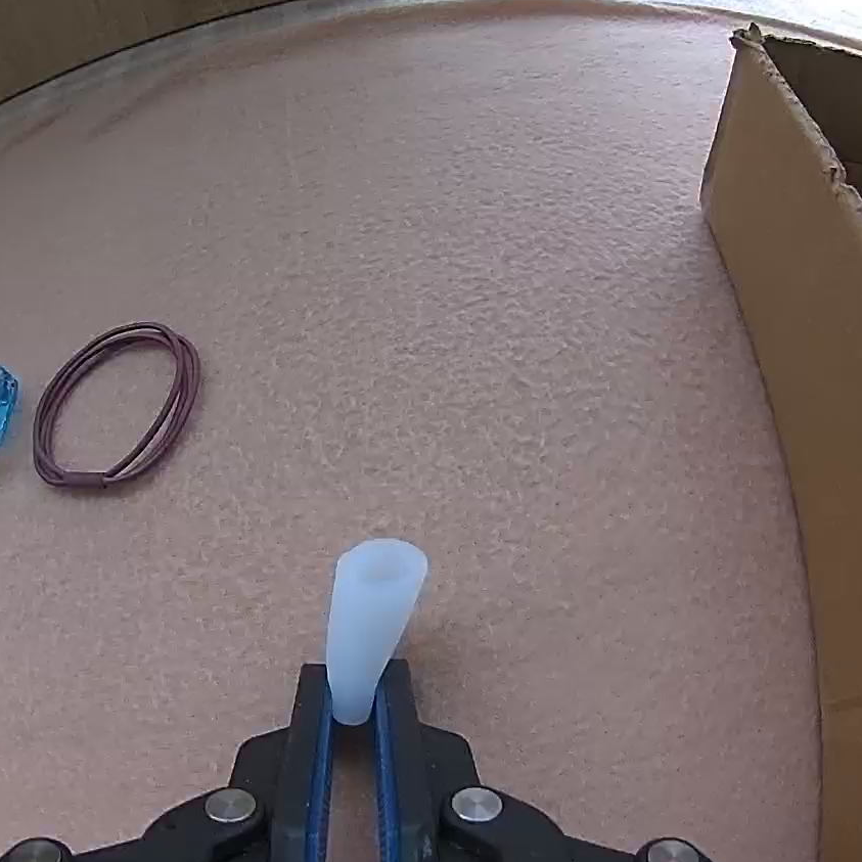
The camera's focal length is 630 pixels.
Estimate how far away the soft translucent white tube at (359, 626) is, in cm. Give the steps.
Real span ~ 1.3 cm
Endpoints: (330, 616), (398, 641)
Apparent span = sqrt((398 - 330)**2 + (641 - 616)**2) = 72 px
Depth = focal length * real span / apparent span = 630 * 1.3 / 72 = 11.4 cm
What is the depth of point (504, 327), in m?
0.152
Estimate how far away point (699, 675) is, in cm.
11.6
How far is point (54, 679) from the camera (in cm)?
14.0
